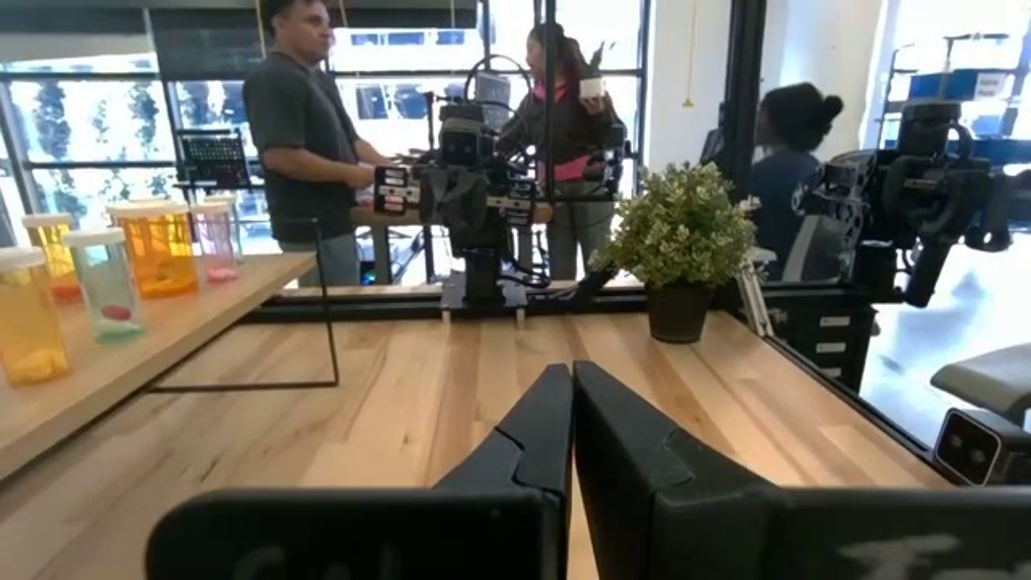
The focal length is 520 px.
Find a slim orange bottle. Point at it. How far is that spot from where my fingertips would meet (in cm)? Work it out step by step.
Where the fingertips would meet: pixel (569, 386), depth ≈ 11.0 cm
Slim orange bottle: pixel (34, 356), depth ≈ 24.1 cm
Ahead = object depth − fingertip depth = 24.1 − 11.0 = 13.1 cm
Right of the fingertips ≈ -23.7 cm
Down from the fingertips ≈ 1.0 cm
Distance = √(ahead² + right² + down²) = √(13.1² + (-23.7)² + 1.0²) = 27.1 cm
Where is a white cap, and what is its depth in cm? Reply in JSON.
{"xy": [105, 236], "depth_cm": 28.4}
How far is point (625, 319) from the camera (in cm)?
75.1
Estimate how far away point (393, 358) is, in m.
0.64
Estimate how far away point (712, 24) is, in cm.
412.1
